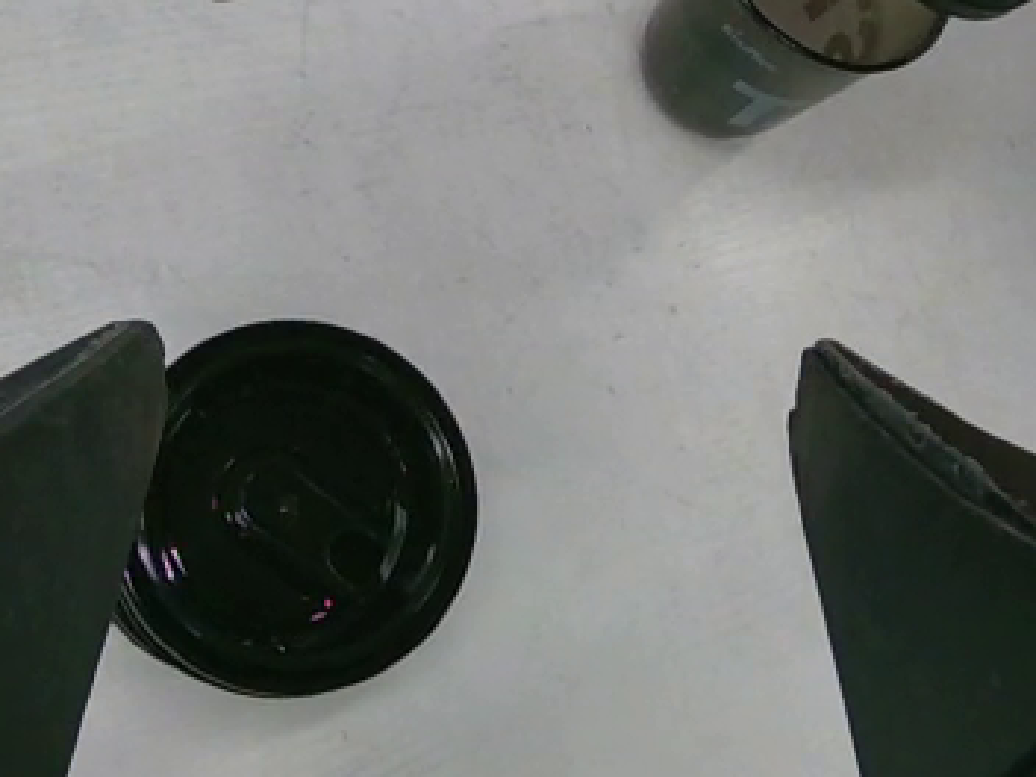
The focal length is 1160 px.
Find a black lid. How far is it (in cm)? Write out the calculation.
Position in the image: (313, 507)
Opposite edges: (269, 695), (348, 329)
Size in the image = √((348 − 269)² + (695 − 329)²) = 374 px
Physical size ≈ 8.8 cm
Distance = focal length × physical size / size in the image = 1160 × 8.8 / 374 = 27.3 cm
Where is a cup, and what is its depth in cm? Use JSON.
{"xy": [775, 13], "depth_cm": 37.8}
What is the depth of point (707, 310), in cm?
42.5
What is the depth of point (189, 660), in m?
0.26
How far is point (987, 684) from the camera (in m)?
0.09
